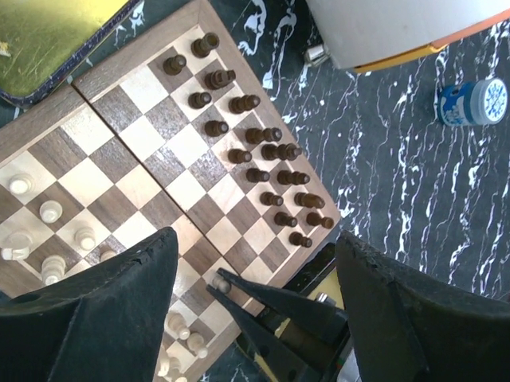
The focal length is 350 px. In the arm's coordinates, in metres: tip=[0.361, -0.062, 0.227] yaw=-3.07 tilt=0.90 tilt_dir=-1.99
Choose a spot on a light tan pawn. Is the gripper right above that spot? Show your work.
Light tan pawn: pixel (54, 262)
Where the gripper would land: (151, 193)
Error right in the image ~ -0.079 m
Error up in the image ~ -0.049 m
Image right, in the arm's axes = (cos(yaw), sin(yaw)) = (cos(-3.07), sin(-3.07)) = (-0.997, -0.072)
Image up, in the arm's axes = (-sin(yaw), cos(yaw)) = (0.072, -0.997)
Move = error right * image right + error up * image up = -0.079 * (-0.997, -0.072) + (-0.049) * (0.072, -0.997) = (0.075, 0.055) m
Target = tip + move = (0.361, -0.062) + (0.075, 0.055) = (0.436, -0.007) m
Length of the move = sqrt(0.075**2 + 0.055**2) = 0.093 m
Lined up (within 0.02 m)? 0.093 >= 0.02, so no
